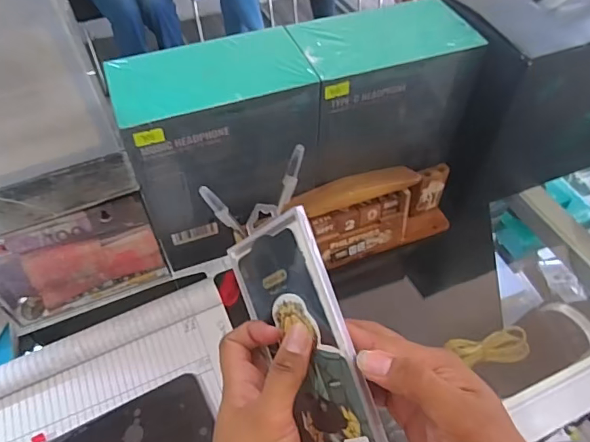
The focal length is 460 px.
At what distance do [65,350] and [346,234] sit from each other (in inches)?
11.35

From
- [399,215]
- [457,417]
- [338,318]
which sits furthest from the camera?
[399,215]

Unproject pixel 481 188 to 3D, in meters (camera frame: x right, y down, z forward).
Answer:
(0.208, -0.037, 0.516)

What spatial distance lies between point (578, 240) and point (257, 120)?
0.39 metres

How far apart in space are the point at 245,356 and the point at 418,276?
1.351 feet

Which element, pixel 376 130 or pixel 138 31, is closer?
pixel 376 130

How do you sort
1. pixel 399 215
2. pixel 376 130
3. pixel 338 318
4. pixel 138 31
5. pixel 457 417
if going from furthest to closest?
pixel 138 31
pixel 399 215
pixel 376 130
pixel 338 318
pixel 457 417

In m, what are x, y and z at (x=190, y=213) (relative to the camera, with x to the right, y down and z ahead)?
(-0.100, -0.007, 0.440)

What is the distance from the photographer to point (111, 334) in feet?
1.42

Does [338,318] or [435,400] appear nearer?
[435,400]

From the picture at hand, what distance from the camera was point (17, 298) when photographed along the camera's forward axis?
43.9cm

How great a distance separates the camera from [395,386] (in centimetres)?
27.1

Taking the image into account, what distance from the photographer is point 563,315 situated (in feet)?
2.10

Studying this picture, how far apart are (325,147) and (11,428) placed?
0.36m

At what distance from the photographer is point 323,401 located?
0.32 m

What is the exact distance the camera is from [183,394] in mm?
403

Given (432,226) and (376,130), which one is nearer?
(376,130)

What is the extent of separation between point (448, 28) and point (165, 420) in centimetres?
42.7

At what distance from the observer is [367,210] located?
47.3cm

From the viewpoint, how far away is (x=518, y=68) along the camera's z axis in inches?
15.61

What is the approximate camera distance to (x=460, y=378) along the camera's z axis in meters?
0.28

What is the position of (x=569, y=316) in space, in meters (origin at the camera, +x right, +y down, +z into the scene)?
(0.376, 0.131, 0.632)

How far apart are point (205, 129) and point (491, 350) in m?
0.50
